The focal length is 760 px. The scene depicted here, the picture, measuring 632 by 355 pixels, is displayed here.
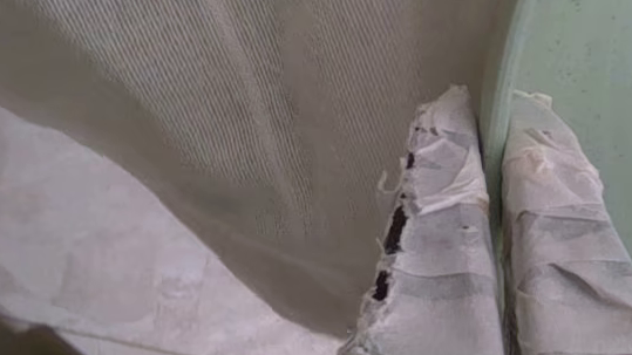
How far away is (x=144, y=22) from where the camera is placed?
6.15 inches

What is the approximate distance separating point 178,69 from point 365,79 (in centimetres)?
3.9

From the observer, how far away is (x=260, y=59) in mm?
157

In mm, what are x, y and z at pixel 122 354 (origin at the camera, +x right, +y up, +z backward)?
(-167, -156, -706)

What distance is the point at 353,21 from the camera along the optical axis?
147mm

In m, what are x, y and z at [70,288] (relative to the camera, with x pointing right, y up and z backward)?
(-0.200, -0.092, -0.668)

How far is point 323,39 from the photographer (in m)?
0.151

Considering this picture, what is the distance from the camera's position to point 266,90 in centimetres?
16.0

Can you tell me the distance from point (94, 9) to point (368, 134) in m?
0.059

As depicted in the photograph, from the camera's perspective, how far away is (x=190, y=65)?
161 millimetres

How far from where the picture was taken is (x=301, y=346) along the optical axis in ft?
2.491

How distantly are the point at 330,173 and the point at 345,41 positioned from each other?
0.030m

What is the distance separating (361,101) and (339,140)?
0.034 ft

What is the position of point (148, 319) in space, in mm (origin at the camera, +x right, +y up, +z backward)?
(-144, -124, -700)

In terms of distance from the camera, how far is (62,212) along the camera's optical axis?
0.642 metres

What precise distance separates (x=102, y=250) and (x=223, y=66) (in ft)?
1.752

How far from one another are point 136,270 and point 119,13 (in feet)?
1.793

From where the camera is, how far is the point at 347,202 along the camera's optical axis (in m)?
0.167
